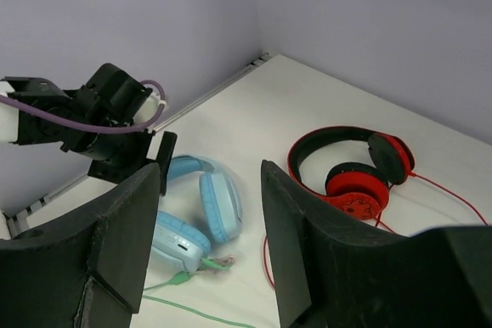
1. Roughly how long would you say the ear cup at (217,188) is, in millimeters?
98 mm
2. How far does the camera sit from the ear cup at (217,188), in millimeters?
496 mm
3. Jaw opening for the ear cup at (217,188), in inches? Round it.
2 in
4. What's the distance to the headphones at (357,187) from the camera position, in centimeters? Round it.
47 cm
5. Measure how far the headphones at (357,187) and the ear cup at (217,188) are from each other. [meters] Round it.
0.20 m
